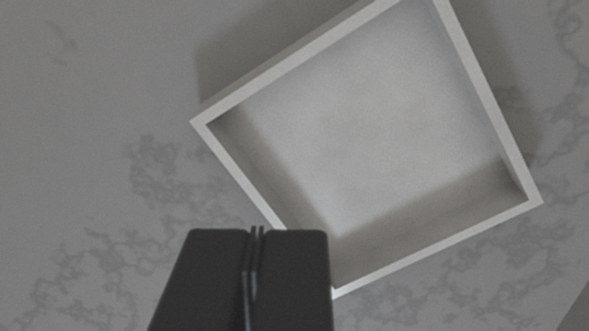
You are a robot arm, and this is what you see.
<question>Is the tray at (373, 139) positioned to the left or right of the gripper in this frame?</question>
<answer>Right, that's it.</answer>
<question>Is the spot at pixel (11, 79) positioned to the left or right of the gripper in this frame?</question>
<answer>Left, that's it.</answer>
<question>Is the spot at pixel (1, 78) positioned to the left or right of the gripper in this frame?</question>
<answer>Left, that's it.</answer>
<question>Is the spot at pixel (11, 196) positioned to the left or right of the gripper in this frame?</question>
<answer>Left, that's it.</answer>
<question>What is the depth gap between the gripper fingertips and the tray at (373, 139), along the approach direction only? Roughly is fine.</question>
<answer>Still 14cm.</answer>
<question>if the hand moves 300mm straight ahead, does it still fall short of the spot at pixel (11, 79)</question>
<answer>No</answer>
